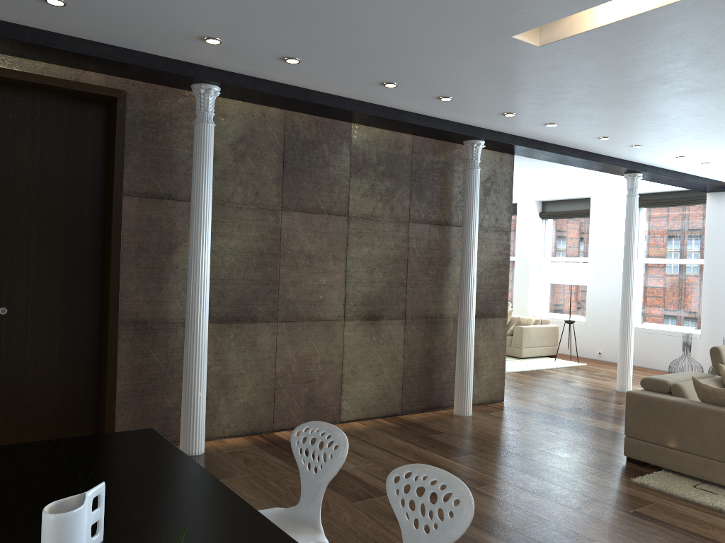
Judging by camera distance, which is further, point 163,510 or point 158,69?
point 158,69

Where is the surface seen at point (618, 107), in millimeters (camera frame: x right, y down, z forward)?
(2224, -1424, 5456)

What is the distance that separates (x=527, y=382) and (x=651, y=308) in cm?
353

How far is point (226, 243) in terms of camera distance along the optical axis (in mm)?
5336

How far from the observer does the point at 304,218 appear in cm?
576

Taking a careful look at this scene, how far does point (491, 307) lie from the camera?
7.20 metres

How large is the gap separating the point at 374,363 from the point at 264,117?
2598mm

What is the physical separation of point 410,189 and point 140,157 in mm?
2717

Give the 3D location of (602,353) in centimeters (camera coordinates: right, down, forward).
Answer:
(429, 148, 1125)

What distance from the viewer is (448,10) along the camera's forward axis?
3.55 meters

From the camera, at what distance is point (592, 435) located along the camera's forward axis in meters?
6.01

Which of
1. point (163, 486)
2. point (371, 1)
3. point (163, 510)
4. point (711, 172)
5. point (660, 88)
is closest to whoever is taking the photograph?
point (163, 510)

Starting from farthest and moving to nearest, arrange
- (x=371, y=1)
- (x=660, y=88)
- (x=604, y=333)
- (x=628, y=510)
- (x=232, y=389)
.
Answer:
1. (x=604, y=333)
2. (x=232, y=389)
3. (x=660, y=88)
4. (x=628, y=510)
5. (x=371, y=1)

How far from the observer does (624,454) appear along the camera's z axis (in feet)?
17.0

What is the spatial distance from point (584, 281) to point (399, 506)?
899 centimetres

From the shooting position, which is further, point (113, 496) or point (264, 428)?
point (264, 428)

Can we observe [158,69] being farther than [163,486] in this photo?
Yes

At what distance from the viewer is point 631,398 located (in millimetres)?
5139

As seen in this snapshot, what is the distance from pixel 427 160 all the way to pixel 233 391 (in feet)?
10.1

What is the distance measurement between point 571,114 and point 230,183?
3137mm

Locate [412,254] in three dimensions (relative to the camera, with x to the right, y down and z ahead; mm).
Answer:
(517, -172, 6508)

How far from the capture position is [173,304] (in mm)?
5091

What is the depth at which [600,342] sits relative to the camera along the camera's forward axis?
37.0ft
